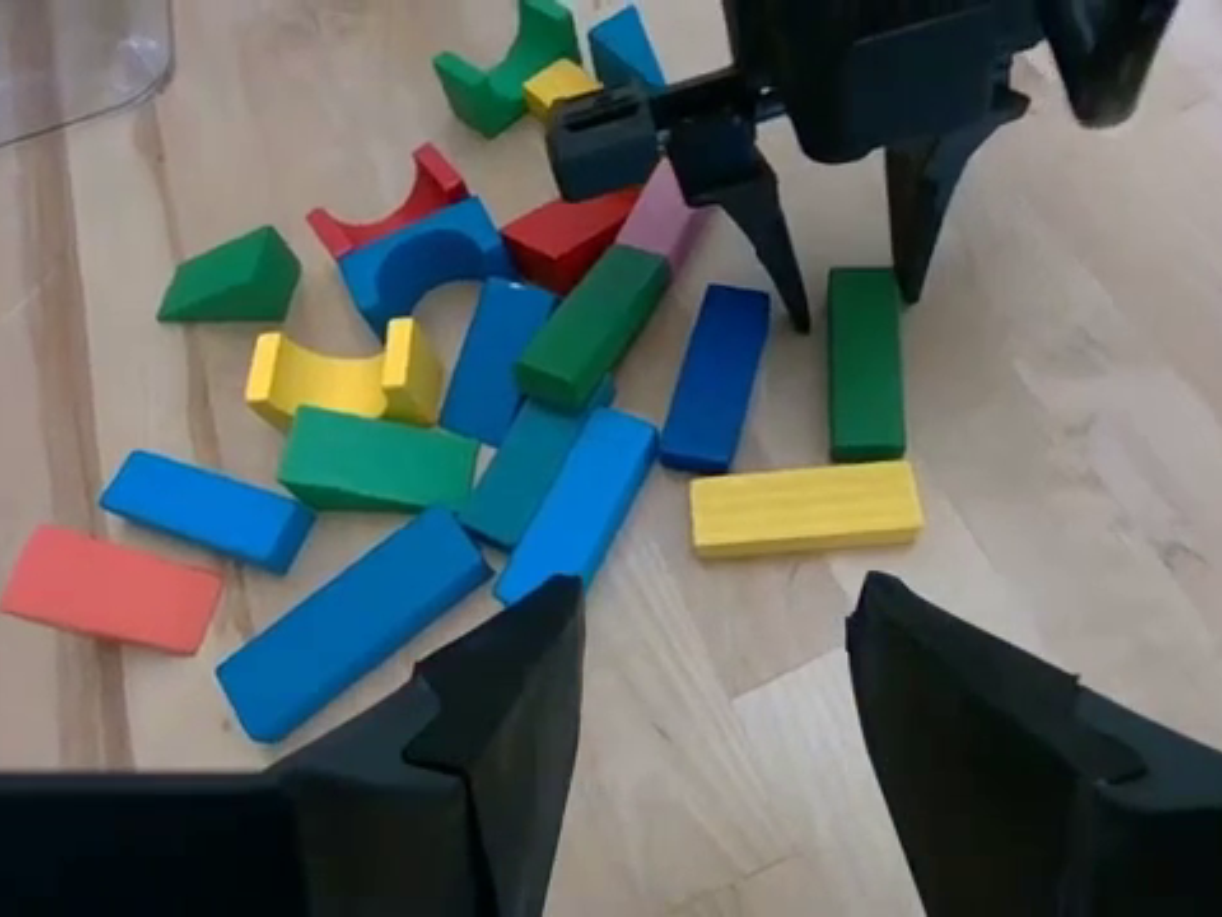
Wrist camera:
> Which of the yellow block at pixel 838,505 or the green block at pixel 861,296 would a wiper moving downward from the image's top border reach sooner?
the green block
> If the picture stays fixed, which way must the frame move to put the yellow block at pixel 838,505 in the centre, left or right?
right
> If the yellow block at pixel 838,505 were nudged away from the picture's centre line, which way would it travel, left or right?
right
